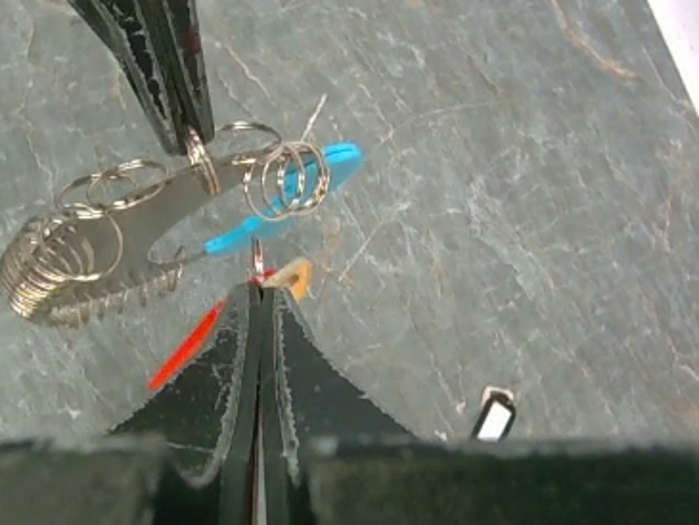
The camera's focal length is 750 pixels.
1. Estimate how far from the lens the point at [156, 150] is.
About 481 millimeters.
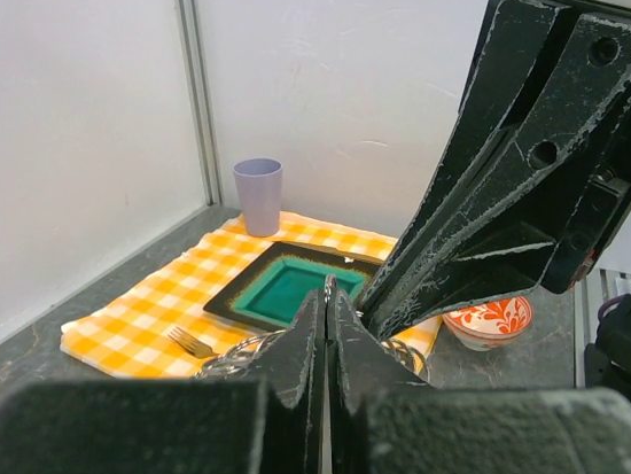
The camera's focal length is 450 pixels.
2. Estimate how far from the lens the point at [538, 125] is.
About 137 millimeters.
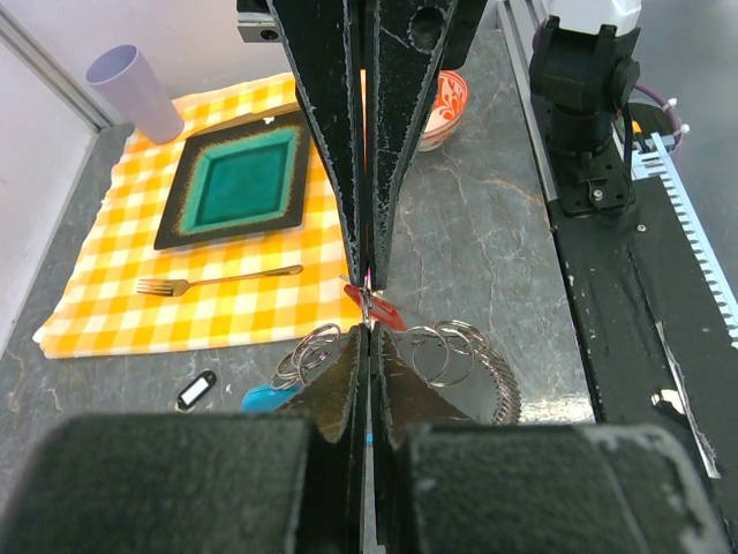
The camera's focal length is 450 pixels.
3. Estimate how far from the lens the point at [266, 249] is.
About 550 millimeters.
